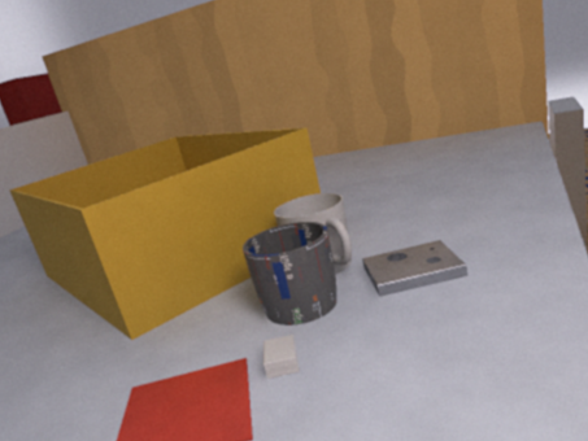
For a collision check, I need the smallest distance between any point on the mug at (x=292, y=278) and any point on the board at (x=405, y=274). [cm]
4
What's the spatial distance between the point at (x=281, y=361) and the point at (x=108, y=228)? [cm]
23
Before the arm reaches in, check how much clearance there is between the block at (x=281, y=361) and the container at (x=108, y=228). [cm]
16
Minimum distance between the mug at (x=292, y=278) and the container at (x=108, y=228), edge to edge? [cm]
4
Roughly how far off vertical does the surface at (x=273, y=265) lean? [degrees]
0
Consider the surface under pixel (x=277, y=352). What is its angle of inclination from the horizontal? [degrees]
0
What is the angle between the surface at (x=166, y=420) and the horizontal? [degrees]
0
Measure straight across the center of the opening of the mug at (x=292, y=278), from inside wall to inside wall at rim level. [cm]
8
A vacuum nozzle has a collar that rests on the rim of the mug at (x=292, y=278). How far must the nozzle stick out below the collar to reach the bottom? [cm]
7
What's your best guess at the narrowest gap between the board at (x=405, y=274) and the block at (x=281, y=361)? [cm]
11
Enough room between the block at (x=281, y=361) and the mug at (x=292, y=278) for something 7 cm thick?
no
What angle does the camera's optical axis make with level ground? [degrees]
17
